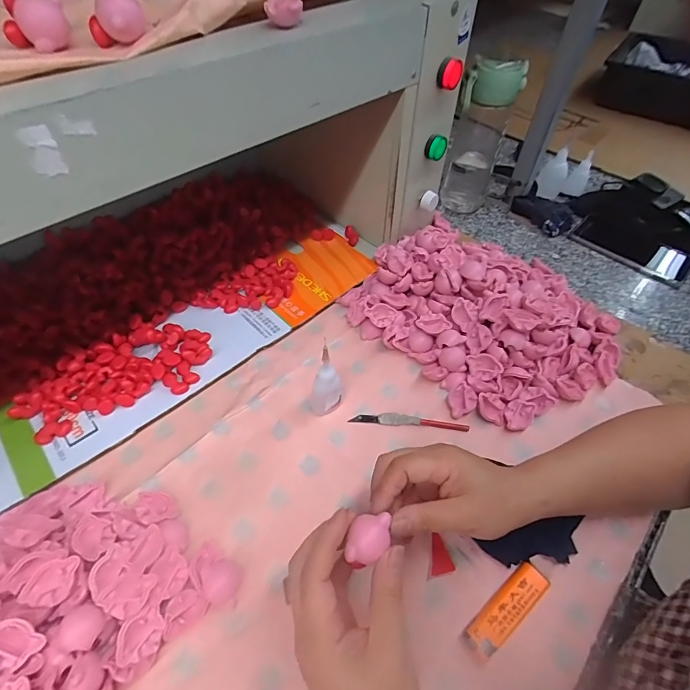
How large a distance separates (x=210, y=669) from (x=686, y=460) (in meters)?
0.394

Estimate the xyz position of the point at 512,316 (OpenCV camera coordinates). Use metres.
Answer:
(0.177, -0.030, 0.414)

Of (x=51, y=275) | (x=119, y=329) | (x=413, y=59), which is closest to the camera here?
(x=413, y=59)

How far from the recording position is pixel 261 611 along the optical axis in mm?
303

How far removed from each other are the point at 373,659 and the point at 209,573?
149 mm

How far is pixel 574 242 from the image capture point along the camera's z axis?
587 mm

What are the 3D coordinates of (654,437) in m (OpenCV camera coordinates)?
(0.259, 0.077, 0.328)

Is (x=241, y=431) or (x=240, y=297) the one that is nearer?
(x=241, y=431)

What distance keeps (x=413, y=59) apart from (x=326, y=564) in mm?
427

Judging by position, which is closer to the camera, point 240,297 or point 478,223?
point 240,297

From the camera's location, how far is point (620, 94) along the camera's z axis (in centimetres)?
72.5

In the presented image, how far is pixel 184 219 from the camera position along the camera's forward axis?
1.812 feet

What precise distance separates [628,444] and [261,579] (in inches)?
12.68

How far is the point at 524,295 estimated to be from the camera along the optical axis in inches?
16.66

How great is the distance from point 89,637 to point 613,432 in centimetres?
43.1

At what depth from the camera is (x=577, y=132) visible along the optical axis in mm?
772

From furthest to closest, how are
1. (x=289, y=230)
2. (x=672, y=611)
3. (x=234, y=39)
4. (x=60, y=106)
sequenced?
(x=289, y=230), (x=234, y=39), (x=672, y=611), (x=60, y=106)

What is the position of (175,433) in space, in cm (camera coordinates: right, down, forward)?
(-16.7, 8.7, 38.8)

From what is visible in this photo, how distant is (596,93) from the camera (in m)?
0.742

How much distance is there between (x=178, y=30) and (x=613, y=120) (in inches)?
32.28

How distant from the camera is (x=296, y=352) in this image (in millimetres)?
457

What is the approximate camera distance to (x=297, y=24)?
305 mm
